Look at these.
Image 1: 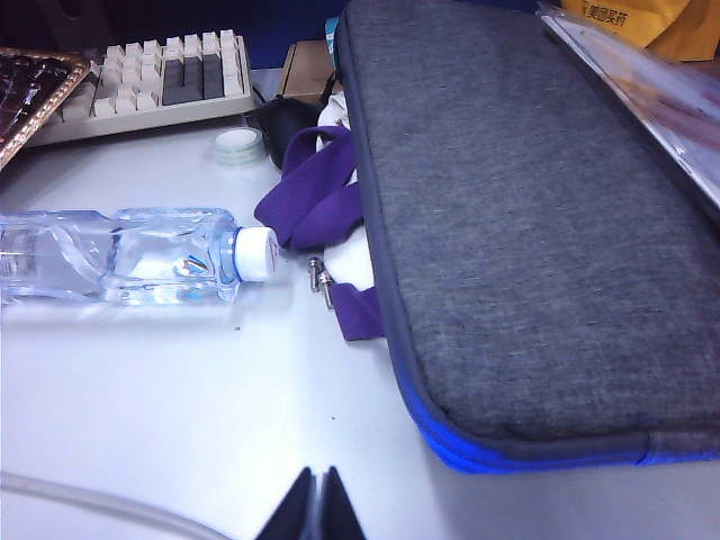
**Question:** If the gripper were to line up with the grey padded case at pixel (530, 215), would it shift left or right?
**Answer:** right

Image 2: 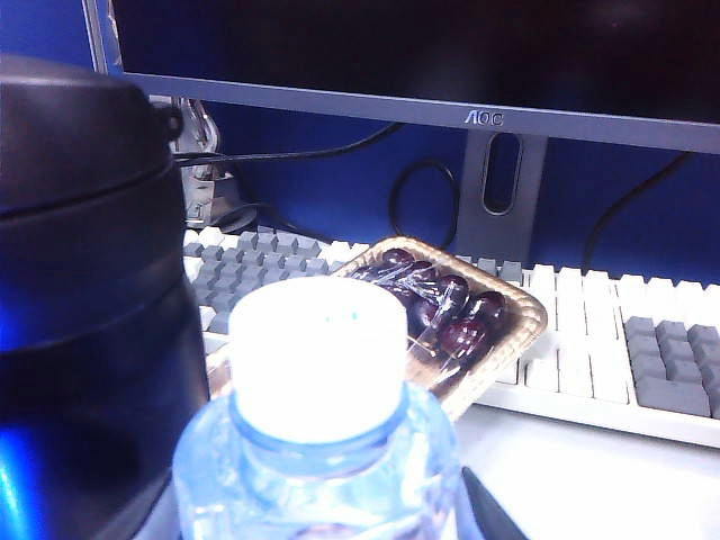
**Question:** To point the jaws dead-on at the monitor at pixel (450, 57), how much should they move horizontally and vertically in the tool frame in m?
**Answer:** right: 0.055 m and up: 0.026 m

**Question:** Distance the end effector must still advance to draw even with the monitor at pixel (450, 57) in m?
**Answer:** ~0.279 m

